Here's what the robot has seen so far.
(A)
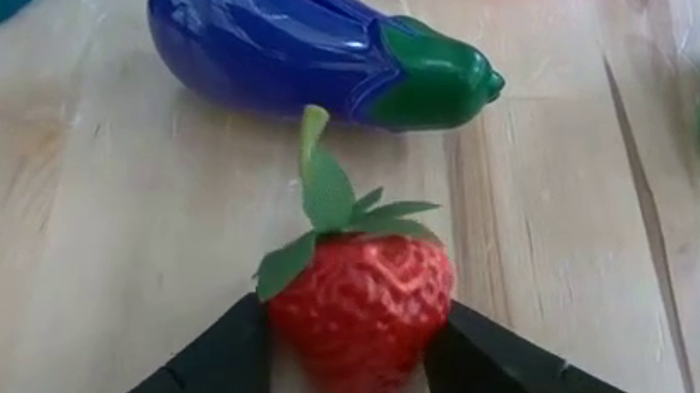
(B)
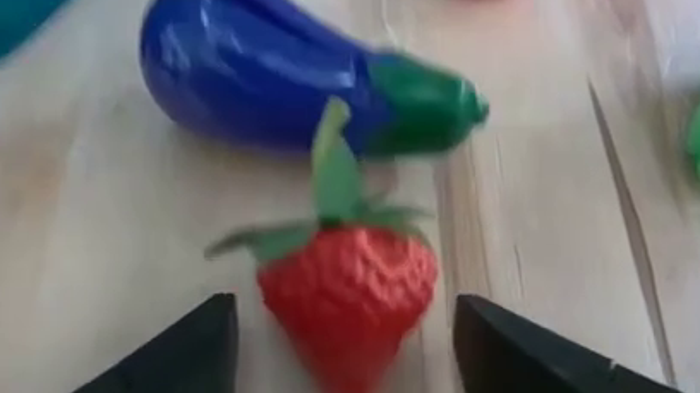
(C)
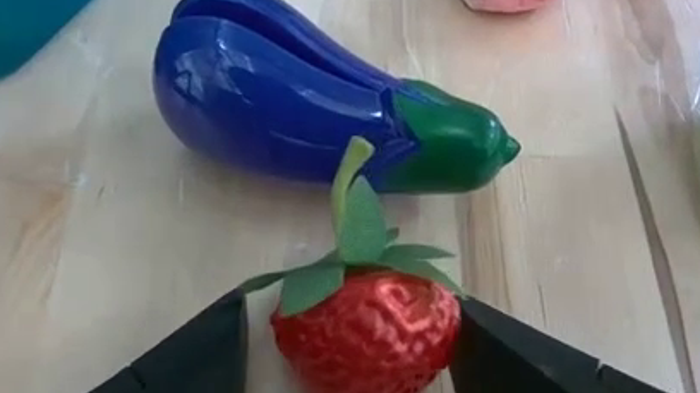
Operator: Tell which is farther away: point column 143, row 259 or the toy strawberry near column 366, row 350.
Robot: point column 143, row 259
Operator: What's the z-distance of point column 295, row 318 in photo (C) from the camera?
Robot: ~9.3cm
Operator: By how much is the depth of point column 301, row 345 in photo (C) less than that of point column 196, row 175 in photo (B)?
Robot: 3.7cm
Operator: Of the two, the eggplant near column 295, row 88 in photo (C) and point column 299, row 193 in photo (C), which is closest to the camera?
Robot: the eggplant near column 295, row 88 in photo (C)
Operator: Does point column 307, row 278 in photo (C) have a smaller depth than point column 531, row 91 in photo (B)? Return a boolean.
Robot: true
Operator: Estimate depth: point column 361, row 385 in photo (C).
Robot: ~9.0cm
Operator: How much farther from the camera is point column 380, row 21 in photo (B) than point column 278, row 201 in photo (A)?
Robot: 3.6cm
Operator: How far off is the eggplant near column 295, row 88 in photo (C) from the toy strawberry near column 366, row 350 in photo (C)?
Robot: ~5.1cm
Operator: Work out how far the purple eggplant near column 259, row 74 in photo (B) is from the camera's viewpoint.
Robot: ~11.2cm
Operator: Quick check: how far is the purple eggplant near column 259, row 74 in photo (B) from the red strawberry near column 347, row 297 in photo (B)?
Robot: ~4.8cm
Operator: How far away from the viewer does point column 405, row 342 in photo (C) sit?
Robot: ~8.9cm
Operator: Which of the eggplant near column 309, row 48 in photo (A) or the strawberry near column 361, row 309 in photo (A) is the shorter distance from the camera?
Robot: the strawberry
